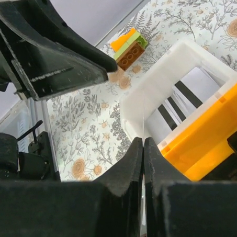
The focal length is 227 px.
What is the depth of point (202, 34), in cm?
42.0
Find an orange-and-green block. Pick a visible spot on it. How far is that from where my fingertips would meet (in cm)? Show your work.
Where the fingertips would meet: at (143, 141), depth ≈ 14.9 cm
Orange-and-green block: at (131, 44), depth ≈ 47.2 cm
Forward = object depth - fingertip depth = 47.2 - 14.9 = 32.3 cm
Right of the fingertips ≈ -2.8 cm
Down from the fingertips ≈ -16.3 cm
Straight-line distance = √(forward² + right² + down²) = √(32.3² + (-2.8)² + (-16.3)²) = 36.3 cm
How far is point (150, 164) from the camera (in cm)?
9.4
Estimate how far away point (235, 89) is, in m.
0.261
